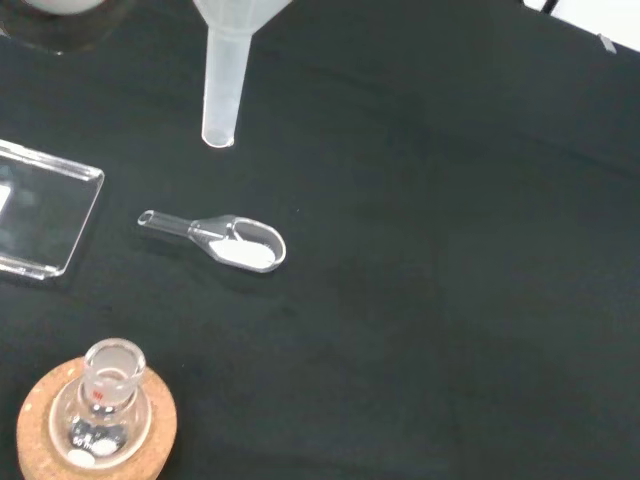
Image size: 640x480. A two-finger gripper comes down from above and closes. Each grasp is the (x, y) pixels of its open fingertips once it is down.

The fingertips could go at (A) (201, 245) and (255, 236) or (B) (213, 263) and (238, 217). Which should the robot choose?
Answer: B

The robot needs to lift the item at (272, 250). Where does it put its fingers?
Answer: [[223, 275], [236, 210]]

